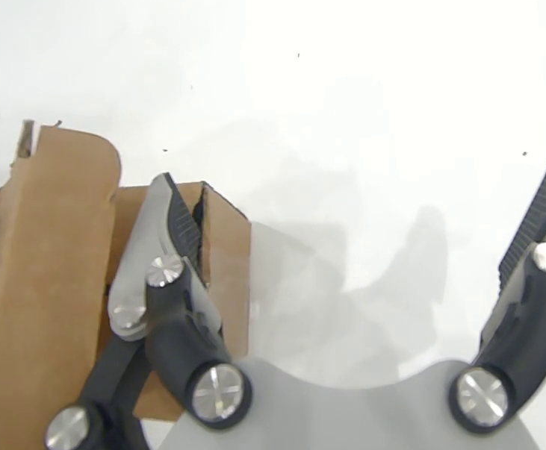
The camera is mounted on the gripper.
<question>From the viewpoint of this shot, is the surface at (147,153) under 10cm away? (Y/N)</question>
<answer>N</answer>
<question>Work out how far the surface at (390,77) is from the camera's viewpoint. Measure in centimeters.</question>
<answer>Approximately 22.8cm</answer>
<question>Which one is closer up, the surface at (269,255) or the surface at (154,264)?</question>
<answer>The surface at (154,264)</answer>
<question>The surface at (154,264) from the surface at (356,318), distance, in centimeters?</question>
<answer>Approximately 14.0cm</answer>
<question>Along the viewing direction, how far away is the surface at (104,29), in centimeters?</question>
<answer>Approximately 26.3cm</answer>
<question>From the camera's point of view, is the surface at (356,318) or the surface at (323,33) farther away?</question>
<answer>The surface at (323,33)</answer>
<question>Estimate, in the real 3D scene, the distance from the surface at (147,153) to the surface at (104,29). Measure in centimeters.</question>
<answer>Approximately 11.1cm</answer>
